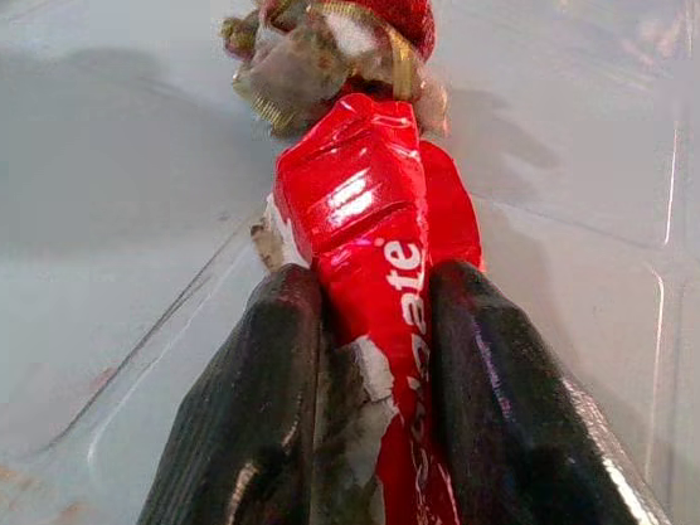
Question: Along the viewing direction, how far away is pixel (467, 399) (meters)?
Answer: 0.071 m

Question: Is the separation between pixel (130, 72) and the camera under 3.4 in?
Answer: nope

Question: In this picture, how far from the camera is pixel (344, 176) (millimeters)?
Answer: 107 mm

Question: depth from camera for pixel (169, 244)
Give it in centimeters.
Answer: 12.4 cm

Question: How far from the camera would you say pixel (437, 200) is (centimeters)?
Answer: 12.2 cm

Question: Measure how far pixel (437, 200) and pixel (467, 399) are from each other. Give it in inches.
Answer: 2.4 in

